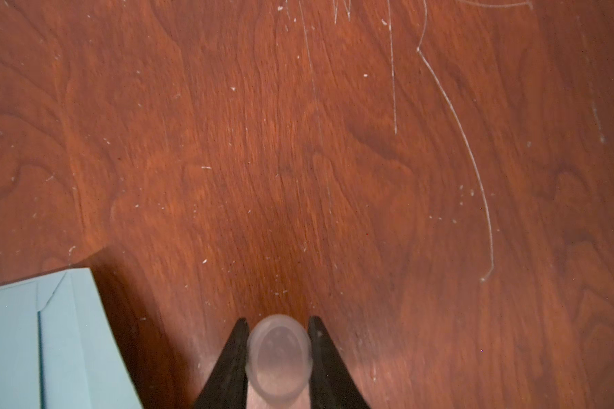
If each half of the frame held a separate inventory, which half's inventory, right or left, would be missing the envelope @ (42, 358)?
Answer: right
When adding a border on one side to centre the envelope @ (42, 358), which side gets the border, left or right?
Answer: left
